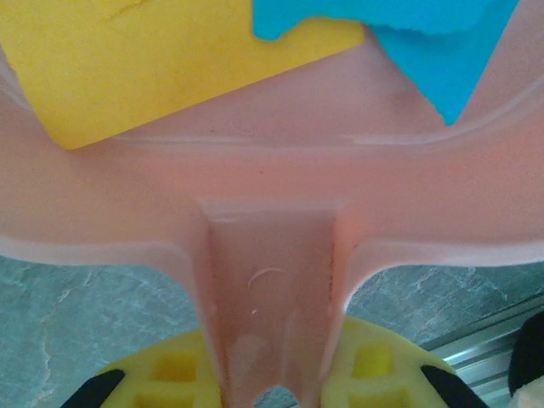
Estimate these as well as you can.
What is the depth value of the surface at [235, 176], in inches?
2.7
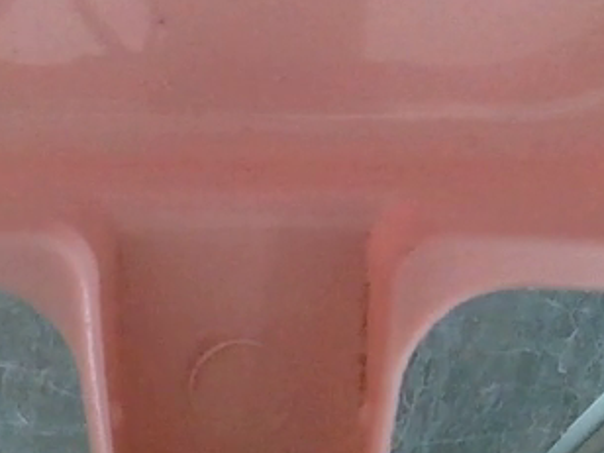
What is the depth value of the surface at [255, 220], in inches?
2.5
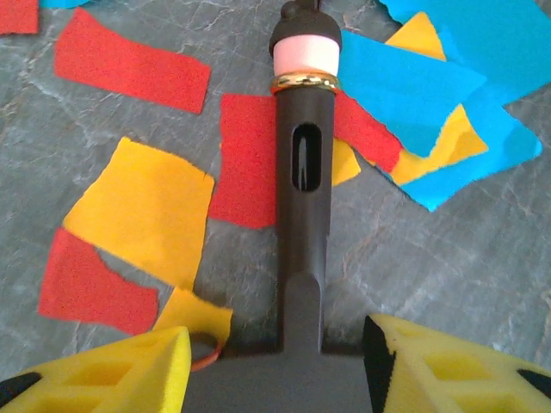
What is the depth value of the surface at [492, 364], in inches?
2.4
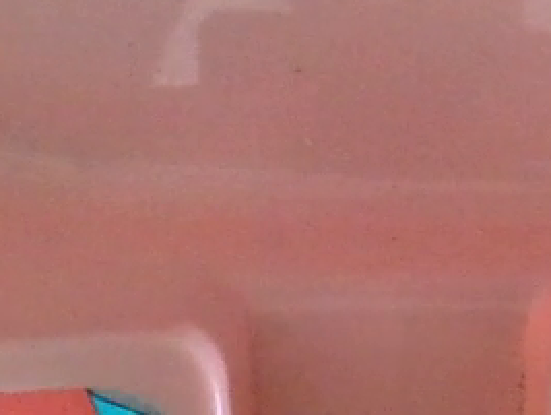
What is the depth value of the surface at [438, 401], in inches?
2.4
